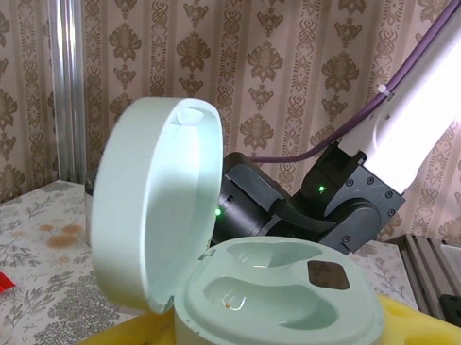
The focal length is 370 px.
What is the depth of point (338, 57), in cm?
66.3
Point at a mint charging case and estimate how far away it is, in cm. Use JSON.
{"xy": [259, 331], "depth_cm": 5.6}
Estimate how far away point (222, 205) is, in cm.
27.6
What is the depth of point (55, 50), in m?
0.71
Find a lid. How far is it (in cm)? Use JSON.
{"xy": [144, 274], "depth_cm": 5.5}
